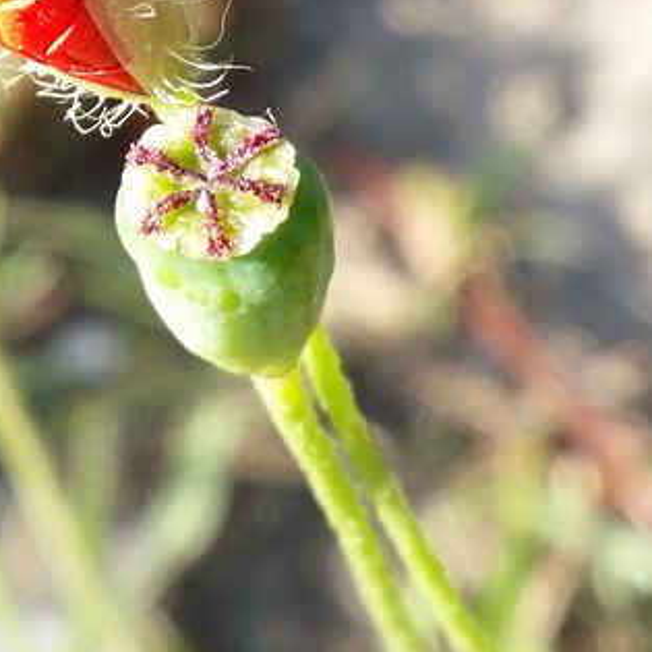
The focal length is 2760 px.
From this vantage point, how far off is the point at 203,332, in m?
0.143 meters.
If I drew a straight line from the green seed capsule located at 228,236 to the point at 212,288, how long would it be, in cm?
Just about 0.3 centimeters.
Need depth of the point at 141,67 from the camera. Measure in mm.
That's 145 millimeters.
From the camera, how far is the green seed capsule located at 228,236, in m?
It's roughly 0.141 meters from the lens.
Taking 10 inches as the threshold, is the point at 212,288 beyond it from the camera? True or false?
False.
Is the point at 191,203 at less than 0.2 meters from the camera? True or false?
True.
